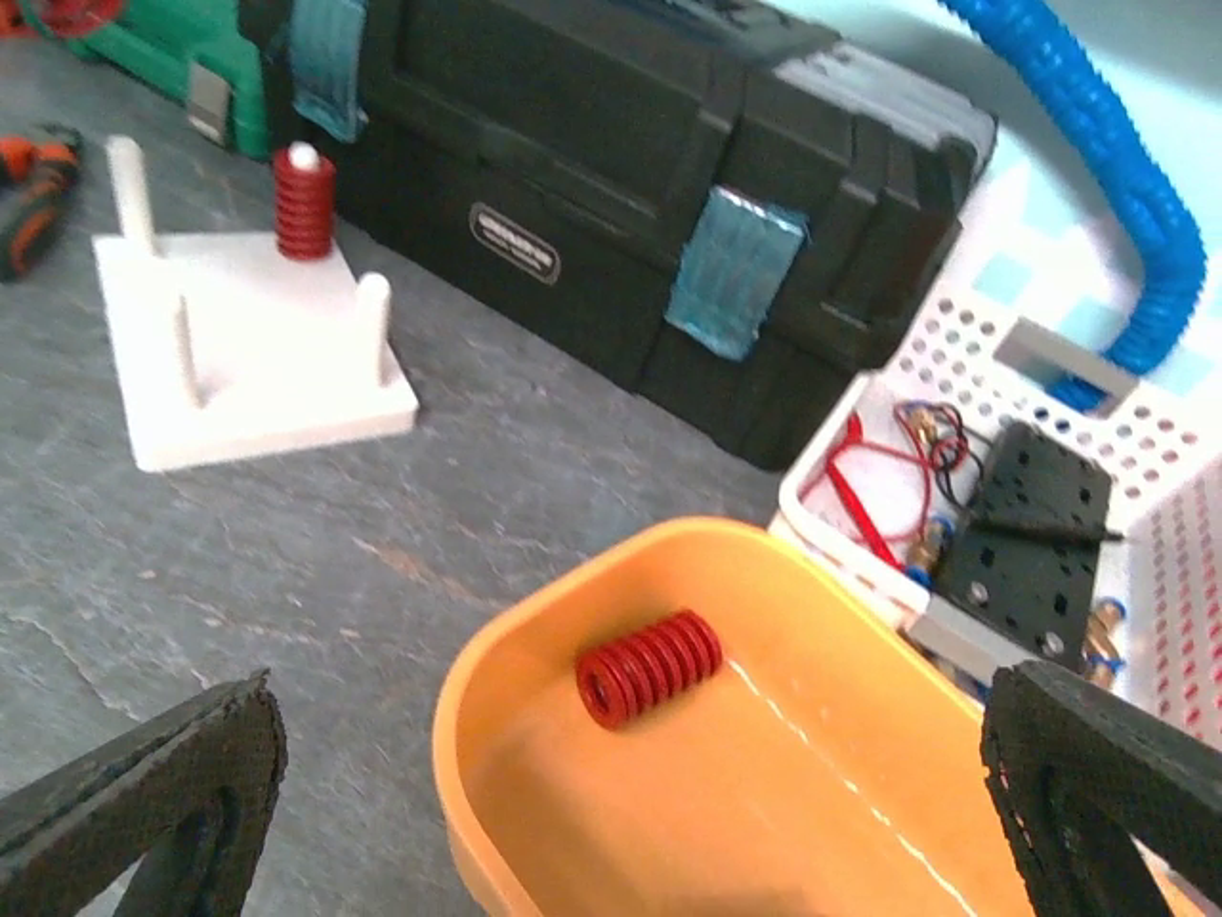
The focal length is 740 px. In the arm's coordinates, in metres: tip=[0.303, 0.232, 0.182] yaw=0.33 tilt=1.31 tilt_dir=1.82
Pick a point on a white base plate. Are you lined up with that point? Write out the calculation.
White base plate: at (287, 348)
Spot straight below the gripper: below the picture
Error right in the picture: about -0.120 m
Error up in the picture: about 0.247 m
Picture right, in the arm's axes = (cos(yaw), sin(yaw)) = (cos(0.33), sin(0.33)) = (0.946, 0.324)
Picture up, in the arm's axes = (-sin(yaw), cos(yaw)) = (-0.324, 0.946)
Move = error right * picture right + error up * picture up = -0.120 * (0.946, 0.324) + 0.247 * (-0.324, 0.946) = (-0.194, 0.195) m
Goal = tip + move = (0.303, 0.232) + (-0.194, 0.195) = (0.109, 0.427) m
Distance to move = sqrt((-0.194)^2 + 0.195^2) = 0.275 m
Lined up (within 0.02 m)? 0.275 >= 0.02, so no
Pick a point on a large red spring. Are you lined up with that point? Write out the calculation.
Large red spring: at (638, 669)
Spot straight below the gripper: below the picture
Error right in the picture: about 0.051 m
Error up in the picture: about 0.098 m
Picture right, in the arm's axes = (cos(yaw), sin(yaw)) = (cos(0.33), sin(0.33)) = (0.946, 0.324)
Picture up, in the arm's axes = (-sin(yaw), cos(yaw)) = (-0.324, 0.946)
Move = error right * picture right + error up * picture up = 0.051 * (0.946, 0.324) + 0.098 * (-0.324, 0.946) = (0.016, 0.109) m
Goal = tip + move = (0.303, 0.232) + (0.016, 0.109) = (0.319, 0.341) m
Distance to move = sqrt(0.016^2 + 0.109^2) = 0.110 m
Lined up (within 0.02 m)? 0.110 >= 0.02, so no
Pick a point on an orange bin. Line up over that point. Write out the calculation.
Orange bin: at (808, 784)
Spot straight below the gripper: below the picture
Error right in the picture: about 0.128 m
Error up in the picture: about 0.077 m
Picture right, in the arm's axes = (cos(yaw), sin(yaw)) = (cos(0.33), sin(0.33)) = (0.946, 0.324)
Picture up, in the arm's axes = (-sin(yaw), cos(yaw)) = (-0.324, 0.946)
Move = error right * picture right + error up * picture up = 0.128 * (0.946, 0.324) + 0.077 * (-0.324, 0.946) = (0.096, 0.114) m
Goal = tip + move = (0.303, 0.232) + (0.096, 0.114) = (0.399, 0.346) m
Distance to move = sqrt(0.096^2 + 0.114^2) = 0.149 m
Already lined up (within 0.02 m)? 0.149 >= 0.02, so no
